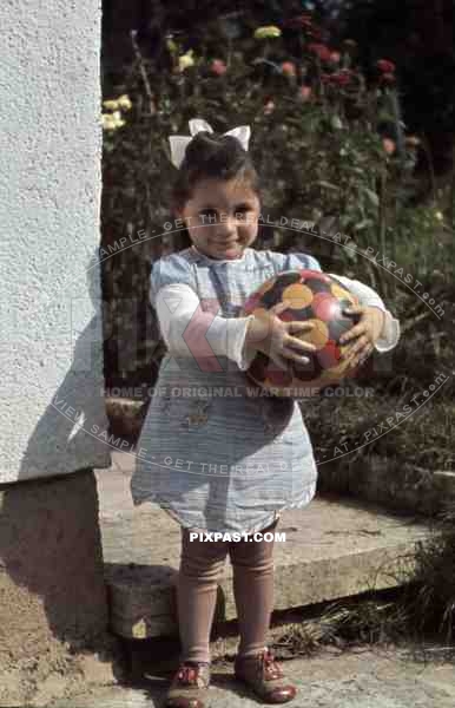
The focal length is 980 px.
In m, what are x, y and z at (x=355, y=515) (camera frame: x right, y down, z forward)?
(0.44, 0.56, 3.40)

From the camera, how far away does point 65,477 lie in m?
2.55

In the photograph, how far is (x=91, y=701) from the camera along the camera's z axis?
2.48 m

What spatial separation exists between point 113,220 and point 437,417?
1910mm

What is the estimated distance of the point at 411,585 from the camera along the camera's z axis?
3.00 m

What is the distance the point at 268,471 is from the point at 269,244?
2.25m

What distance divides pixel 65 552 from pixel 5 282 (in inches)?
28.4

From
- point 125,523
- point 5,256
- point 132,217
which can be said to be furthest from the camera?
point 132,217

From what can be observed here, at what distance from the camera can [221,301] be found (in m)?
2.54

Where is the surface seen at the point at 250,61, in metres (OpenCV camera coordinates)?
(0.13, -1.67, 5.61)

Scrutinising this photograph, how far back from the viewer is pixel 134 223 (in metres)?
4.69

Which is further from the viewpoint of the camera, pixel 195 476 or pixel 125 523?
pixel 125 523

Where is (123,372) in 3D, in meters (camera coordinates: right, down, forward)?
(-0.49, 0.09, 4.63)

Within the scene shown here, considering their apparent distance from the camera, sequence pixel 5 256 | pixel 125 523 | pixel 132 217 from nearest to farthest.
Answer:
pixel 5 256 → pixel 125 523 → pixel 132 217

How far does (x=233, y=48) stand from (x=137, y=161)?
5.32 feet

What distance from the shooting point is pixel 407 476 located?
3482mm

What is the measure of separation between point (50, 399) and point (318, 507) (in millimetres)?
1347

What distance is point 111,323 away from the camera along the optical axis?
4695 mm

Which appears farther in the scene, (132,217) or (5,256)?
(132,217)

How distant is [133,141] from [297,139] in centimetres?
80

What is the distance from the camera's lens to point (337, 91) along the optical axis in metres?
5.02

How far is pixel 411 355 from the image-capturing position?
168 inches

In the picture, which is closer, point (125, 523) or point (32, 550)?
point (32, 550)
